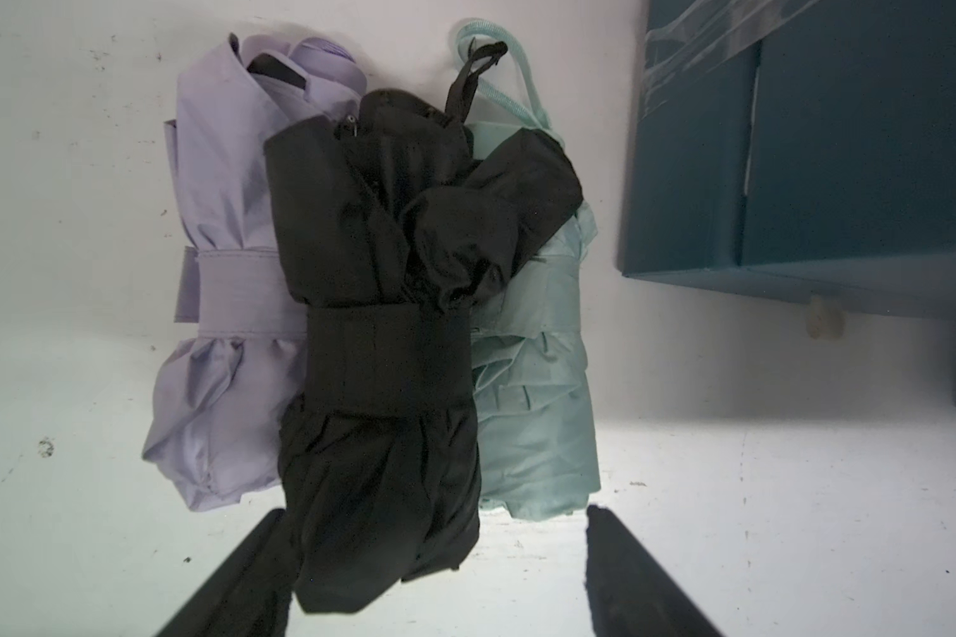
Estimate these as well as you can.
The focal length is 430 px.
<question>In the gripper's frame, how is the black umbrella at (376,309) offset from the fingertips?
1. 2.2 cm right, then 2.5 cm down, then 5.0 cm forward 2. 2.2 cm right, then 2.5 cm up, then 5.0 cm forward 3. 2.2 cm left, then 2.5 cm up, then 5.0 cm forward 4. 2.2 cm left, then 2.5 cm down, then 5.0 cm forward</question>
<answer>3. 2.2 cm left, then 2.5 cm up, then 5.0 cm forward</answer>
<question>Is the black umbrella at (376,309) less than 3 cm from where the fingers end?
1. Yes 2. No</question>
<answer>2. No</answer>
